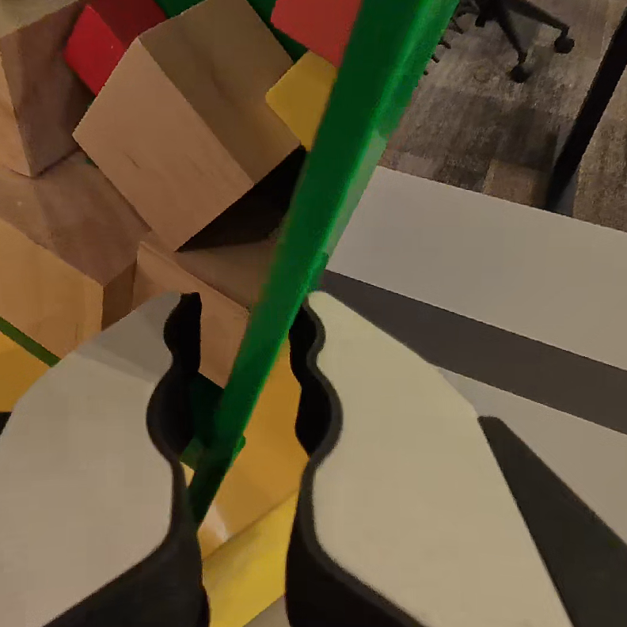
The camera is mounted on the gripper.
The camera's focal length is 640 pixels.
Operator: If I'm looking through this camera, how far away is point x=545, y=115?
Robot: Around 89.8 inches.
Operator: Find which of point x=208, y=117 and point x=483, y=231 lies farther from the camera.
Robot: Point x=483, y=231.
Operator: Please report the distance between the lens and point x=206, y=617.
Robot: Around 7.6 inches.
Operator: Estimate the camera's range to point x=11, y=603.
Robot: Around 2.4 inches.
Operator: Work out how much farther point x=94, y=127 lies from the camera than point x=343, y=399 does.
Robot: Around 1.8 inches.
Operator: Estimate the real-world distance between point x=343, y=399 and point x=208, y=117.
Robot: Around 2.7 inches.
